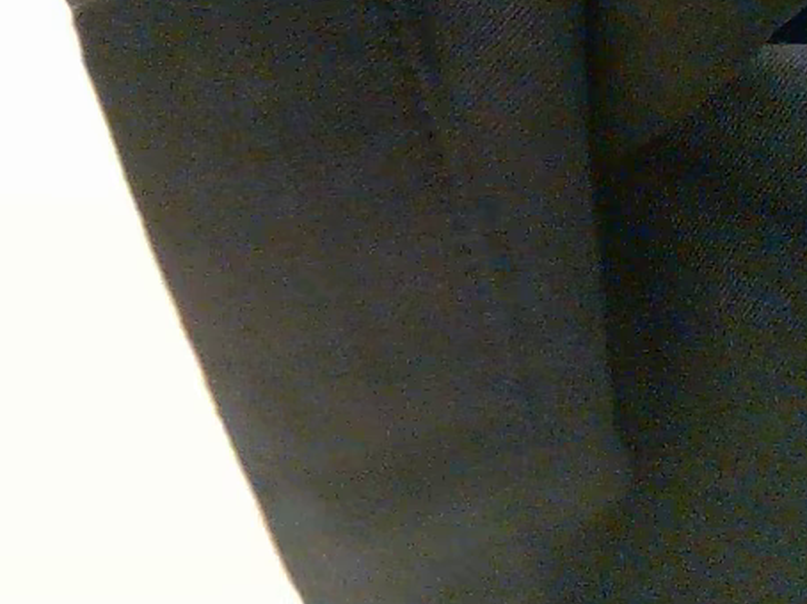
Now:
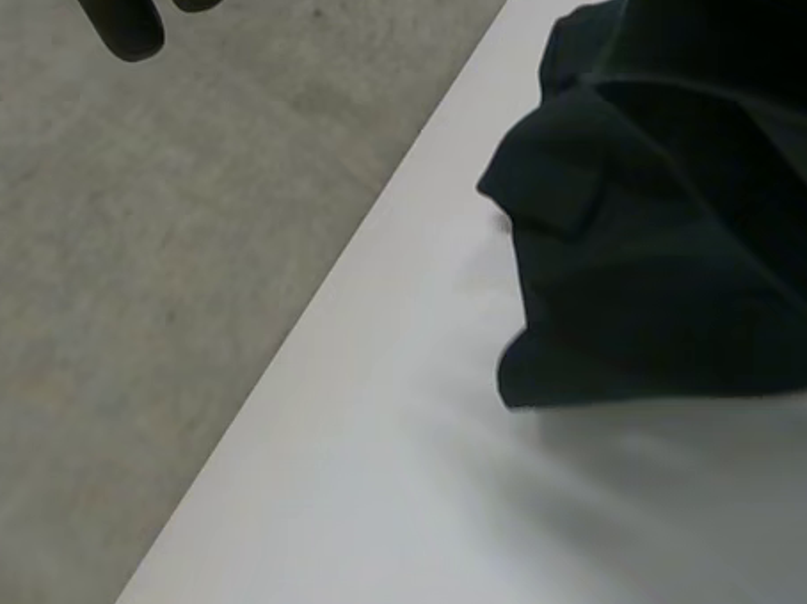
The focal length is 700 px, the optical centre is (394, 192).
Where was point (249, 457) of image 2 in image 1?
out of view
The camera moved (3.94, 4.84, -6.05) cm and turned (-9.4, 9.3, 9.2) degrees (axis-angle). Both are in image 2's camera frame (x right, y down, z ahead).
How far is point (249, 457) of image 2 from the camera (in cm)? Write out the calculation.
In image 1: out of view, so can't triangulate
Depth by eye ~ 55.3 cm
